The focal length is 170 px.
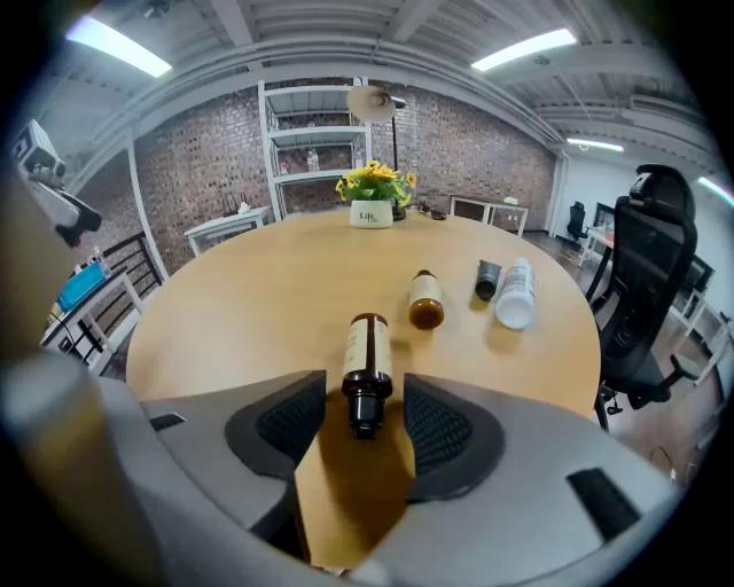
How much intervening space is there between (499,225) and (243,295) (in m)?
4.501

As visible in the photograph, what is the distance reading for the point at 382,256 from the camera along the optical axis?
0.304 meters

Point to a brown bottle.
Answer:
(368, 365)

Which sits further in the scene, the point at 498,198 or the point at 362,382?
the point at 498,198

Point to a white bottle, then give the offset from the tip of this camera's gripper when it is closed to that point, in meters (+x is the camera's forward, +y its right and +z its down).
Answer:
(517, 295), offset (0.025, 0.153, -0.046)

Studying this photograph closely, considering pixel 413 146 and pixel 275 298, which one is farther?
pixel 413 146

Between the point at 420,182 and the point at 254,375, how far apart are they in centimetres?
290.0

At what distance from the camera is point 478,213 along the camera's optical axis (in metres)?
2.831

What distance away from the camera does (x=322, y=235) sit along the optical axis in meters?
0.452

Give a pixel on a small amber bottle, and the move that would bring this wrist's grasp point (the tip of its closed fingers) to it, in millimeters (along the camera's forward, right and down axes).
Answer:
(427,302), offset (36, 62, -41)

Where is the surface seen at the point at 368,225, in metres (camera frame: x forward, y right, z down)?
(0.469, 0.016, -0.177)

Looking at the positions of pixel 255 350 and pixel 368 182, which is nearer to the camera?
pixel 255 350

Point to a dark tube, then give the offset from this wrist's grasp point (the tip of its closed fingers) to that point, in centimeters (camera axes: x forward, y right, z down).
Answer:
(487,280), offset (6.4, 14.9, -6.2)

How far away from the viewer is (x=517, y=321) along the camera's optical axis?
0.435 feet

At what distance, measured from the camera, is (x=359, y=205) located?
455 millimetres

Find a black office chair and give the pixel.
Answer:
(649, 287)

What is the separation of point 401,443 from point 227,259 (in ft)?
1.574

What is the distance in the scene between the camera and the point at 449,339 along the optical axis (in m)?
0.140

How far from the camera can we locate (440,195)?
2.469 meters

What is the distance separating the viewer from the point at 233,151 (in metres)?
1.495

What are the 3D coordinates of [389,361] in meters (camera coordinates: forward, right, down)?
(0.100, 0.016, 0.045)

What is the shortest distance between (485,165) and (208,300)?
3942 millimetres
